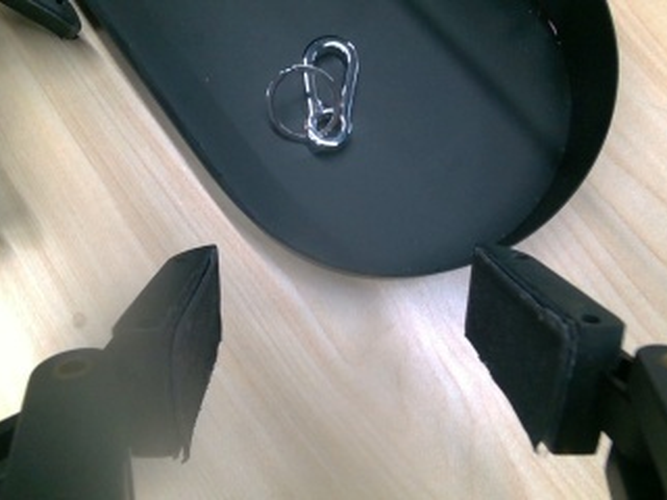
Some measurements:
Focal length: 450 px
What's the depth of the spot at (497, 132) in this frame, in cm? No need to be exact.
19 cm.
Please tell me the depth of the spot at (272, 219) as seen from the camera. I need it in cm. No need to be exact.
19 cm.
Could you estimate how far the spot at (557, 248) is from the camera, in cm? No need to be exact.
19 cm.
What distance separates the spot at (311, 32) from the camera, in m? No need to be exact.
0.19 m.
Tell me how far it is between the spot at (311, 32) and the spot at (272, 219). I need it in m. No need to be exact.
0.08 m.
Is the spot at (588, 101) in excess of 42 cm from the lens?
No.
